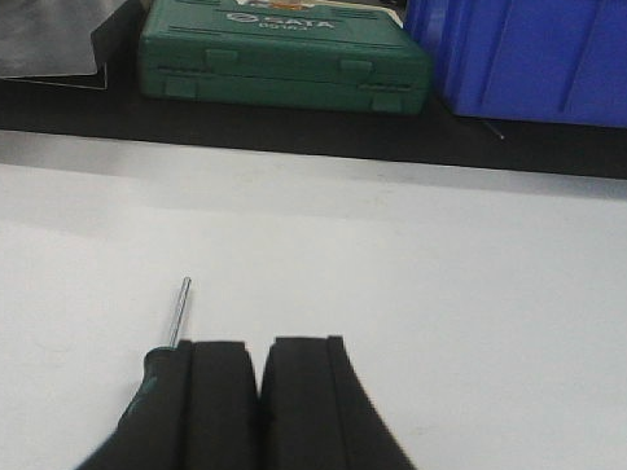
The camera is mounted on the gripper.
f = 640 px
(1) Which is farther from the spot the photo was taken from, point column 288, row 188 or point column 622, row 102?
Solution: point column 622, row 102
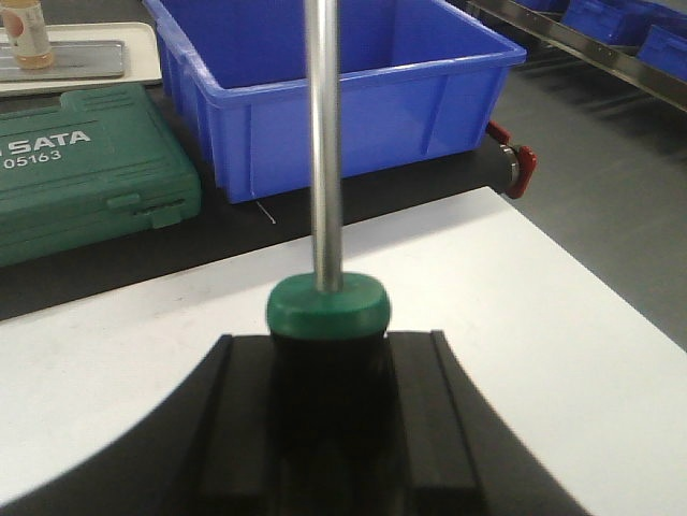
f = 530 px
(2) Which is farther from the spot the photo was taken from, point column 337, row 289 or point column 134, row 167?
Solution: point column 134, row 167
